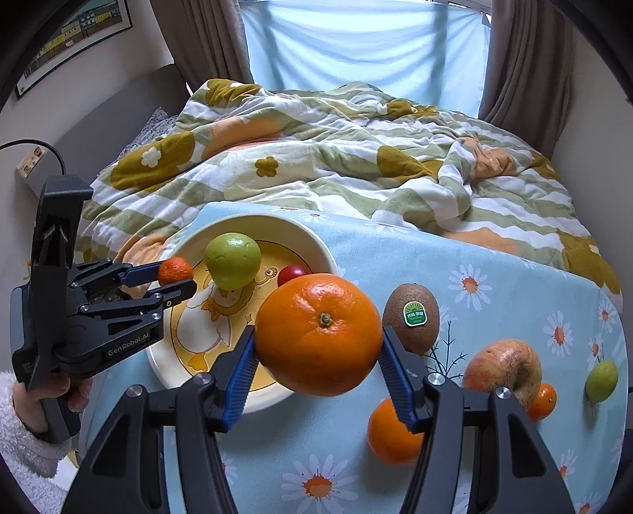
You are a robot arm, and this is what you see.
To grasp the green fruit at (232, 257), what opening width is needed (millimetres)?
The estimated width of the green fruit at (232, 257) is 52 mm.

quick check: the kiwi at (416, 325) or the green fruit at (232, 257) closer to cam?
Of the kiwi at (416, 325) and the green fruit at (232, 257), the camera is closer to the kiwi.

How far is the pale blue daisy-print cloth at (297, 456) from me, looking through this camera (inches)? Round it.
Along the camera's viewing axis, the pale blue daisy-print cloth at (297, 456) is 6 in out.

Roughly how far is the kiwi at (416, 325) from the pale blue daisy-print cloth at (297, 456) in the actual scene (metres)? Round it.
Straight-line distance, the kiwi at (416, 325) to the pale blue daisy-print cloth at (297, 456): 0.15 m.

